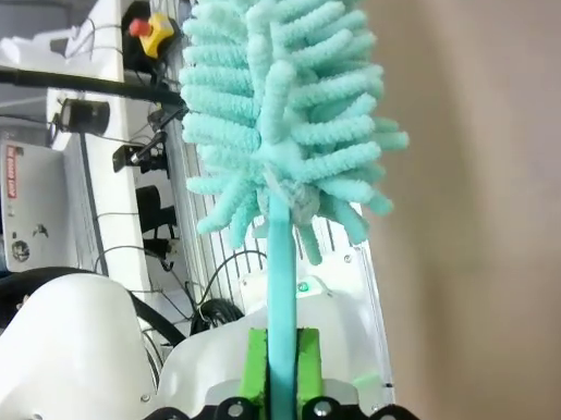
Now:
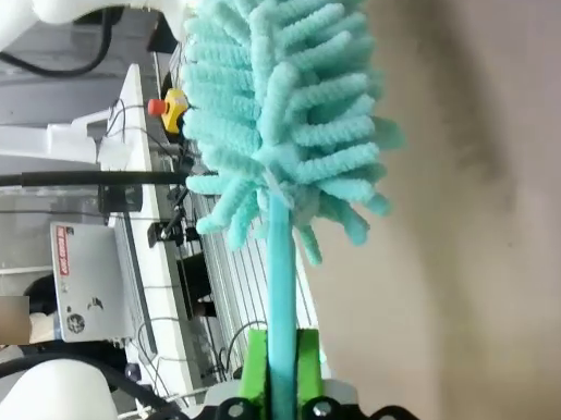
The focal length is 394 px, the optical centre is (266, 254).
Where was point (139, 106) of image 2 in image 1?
[116, 26]
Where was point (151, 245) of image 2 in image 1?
[118, 169]
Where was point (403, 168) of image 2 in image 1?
[479, 118]
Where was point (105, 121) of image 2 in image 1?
[67, 39]
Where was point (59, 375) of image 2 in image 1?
[84, 292]
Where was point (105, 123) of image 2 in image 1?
[67, 41]
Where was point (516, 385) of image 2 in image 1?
out of view
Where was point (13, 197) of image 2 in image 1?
out of view
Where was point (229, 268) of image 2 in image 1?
[203, 198]
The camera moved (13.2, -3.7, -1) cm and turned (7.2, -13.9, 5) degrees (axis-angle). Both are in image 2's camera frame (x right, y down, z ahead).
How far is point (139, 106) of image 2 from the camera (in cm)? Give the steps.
In image 1: (116, 26)
Lens distortion: too large to triangulate
Depth by eye: about 93.1 cm
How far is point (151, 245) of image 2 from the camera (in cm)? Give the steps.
In image 1: (118, 169)
Lens distortion: too large to triangulate
Depth by eye: about 86.0 cm
